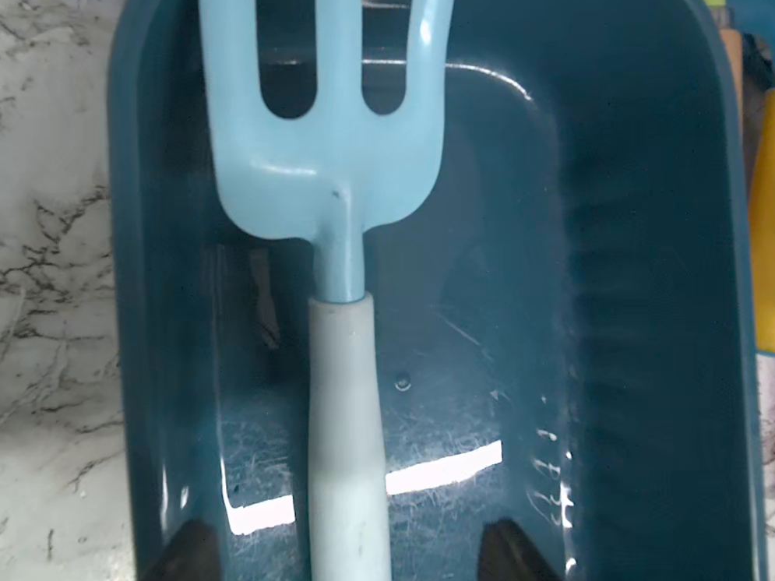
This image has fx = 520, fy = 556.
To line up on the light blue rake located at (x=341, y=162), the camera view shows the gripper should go up.
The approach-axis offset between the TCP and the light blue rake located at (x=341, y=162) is 0.06 m.
